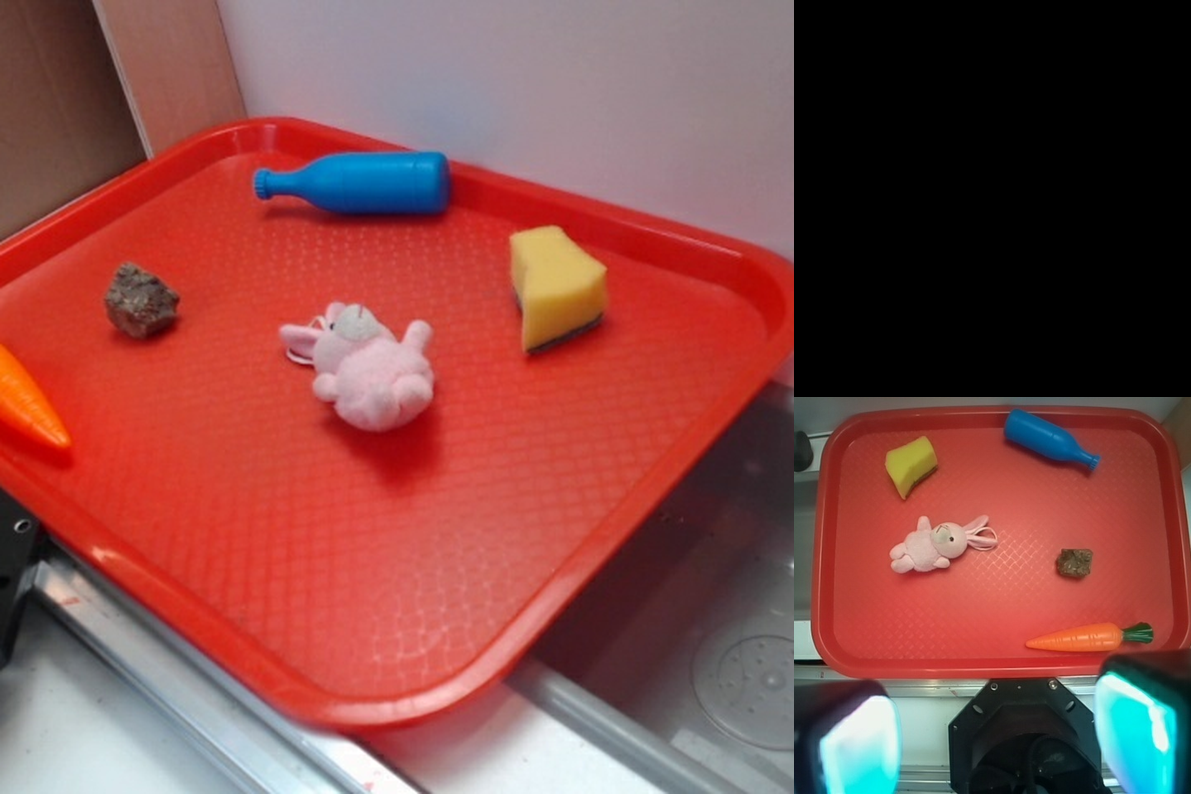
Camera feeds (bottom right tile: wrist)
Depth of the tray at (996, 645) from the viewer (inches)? 11.2
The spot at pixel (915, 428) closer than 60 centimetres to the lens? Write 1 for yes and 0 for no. 1
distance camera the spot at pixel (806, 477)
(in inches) 12.0
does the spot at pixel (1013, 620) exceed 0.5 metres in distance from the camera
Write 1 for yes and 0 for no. 0
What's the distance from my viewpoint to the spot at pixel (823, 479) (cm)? 29.2
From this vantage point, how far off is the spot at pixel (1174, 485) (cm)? 29.5
